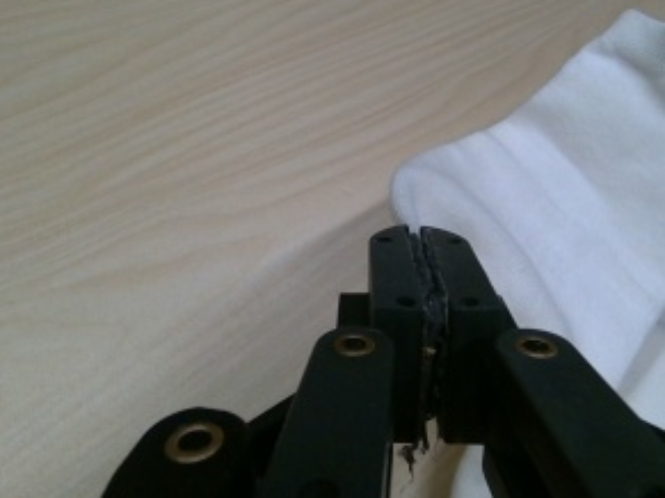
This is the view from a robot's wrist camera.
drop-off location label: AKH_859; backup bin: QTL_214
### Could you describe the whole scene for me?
A black mechanical gripper reaches in from the bottom of the view with its two jaws together. White cloth lies on the right, and the rest of the view is a light surface with a wood-grain pattern.

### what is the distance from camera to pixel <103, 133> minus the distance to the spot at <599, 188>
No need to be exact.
7 cm.

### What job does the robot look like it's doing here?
It seems to be handling or getting ready to handle a piece of cloth on a table.

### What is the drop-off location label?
AKH_859

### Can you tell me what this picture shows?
A black gripper with its jaws closed is over a pale wood-grain surface, beside a piece of white fabric.

